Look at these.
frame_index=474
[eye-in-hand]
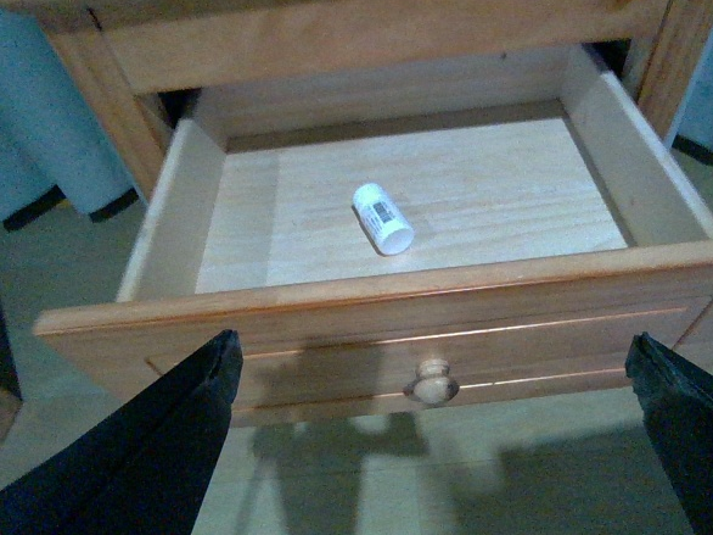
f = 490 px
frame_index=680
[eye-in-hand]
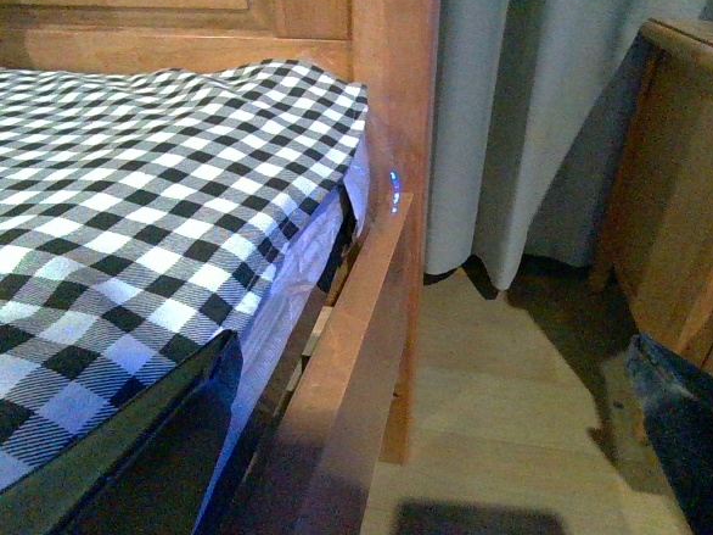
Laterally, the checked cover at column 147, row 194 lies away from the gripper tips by 11.6 centimetres to the left.
